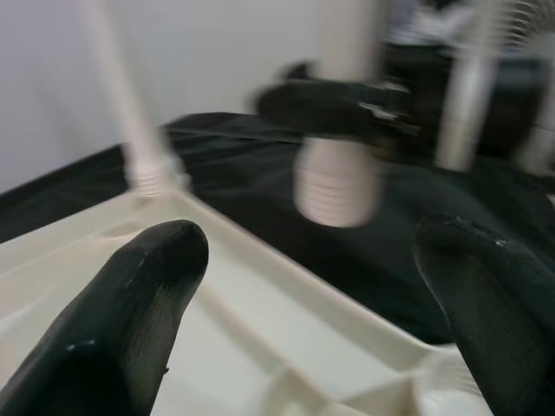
In this image, which is closer: the surface at (425, 257) or the surface at (486, 84)?
=> the surface at (425, 257)
Which of the surface at (264, 380) and the surface at (482, 212) is the camera farther from?
=> the surface at (482, 212)
Which has the lower depth value, the surface at (294, 277) or the surface at (162, 302)?
=> the surface at (162, 302)
What depth does the camera see the surface at (500, 251) at, in meters?
=> 0.070m
